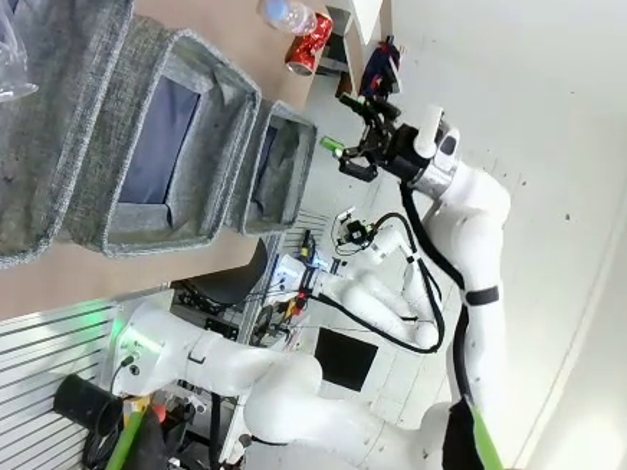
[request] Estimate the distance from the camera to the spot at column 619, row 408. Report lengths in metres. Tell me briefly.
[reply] 2.50 metres, roughly.
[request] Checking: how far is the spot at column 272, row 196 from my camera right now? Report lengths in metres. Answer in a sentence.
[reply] The spot at column 272, row 196 sits about 1.04 metres away.
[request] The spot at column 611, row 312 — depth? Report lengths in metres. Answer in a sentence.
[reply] The depth is 3.11 metres.
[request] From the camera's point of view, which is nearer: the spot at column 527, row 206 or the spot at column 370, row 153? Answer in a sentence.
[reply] The closer one is the spot at column 370, row 153.
